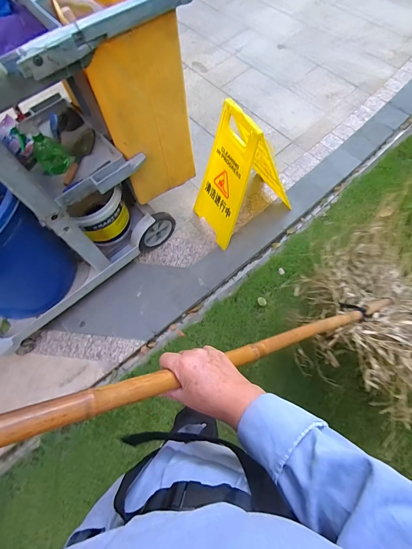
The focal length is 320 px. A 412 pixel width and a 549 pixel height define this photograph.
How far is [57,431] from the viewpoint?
1.271 m

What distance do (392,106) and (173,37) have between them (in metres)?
1.681

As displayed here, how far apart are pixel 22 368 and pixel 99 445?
18.45 inches

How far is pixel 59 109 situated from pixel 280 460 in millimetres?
1496

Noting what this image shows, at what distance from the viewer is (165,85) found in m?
0.998

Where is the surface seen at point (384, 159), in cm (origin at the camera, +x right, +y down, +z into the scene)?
(100.6, -64.8, 171.3)

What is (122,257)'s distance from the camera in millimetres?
1437

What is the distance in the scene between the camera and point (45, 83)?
2.514ft

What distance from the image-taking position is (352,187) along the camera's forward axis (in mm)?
1643

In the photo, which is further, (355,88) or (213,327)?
(355,88)

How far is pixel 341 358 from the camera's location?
114.0 centimetres

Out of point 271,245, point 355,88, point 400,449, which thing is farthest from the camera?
point 355,88

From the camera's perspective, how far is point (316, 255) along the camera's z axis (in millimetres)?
1092

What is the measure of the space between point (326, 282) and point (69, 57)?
3.026ft

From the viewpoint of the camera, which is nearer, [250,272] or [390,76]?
[250,272]

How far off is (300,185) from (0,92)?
1.350 meters

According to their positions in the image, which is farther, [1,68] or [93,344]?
[93,344]

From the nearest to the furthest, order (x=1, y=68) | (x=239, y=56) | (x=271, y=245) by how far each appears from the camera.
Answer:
1. (x=1, y=68)
2. (x=271, y=245)
3. (x=239, y=56)

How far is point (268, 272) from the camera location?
4.716ft

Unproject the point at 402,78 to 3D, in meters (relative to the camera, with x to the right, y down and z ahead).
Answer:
(1.335, -1.332, 2.045)

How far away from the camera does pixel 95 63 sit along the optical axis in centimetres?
85.8

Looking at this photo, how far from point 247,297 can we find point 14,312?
0.956 metres

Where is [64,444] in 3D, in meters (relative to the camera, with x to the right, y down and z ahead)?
(-0.527, 0.633, 1.251)
